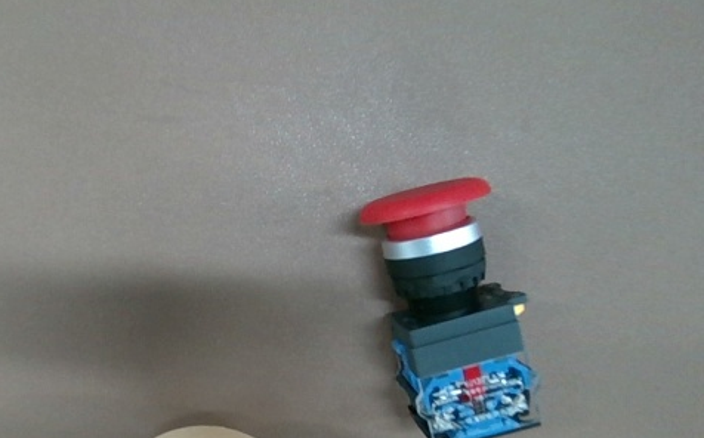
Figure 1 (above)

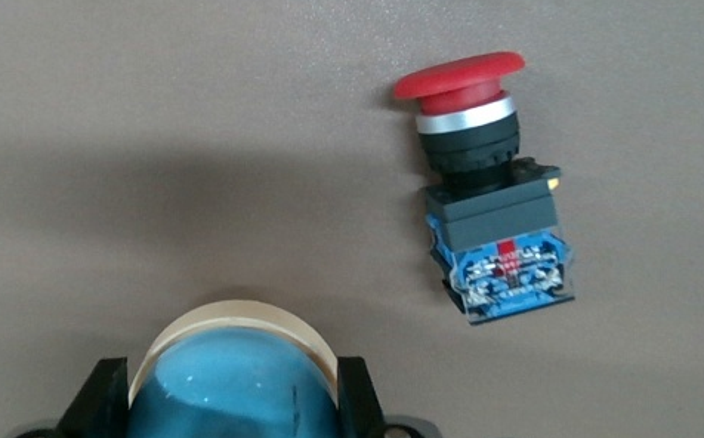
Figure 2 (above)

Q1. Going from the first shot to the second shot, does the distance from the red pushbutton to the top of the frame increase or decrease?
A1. Decrease.

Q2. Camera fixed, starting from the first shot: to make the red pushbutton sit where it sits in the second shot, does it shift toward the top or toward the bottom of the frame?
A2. Toward the top.

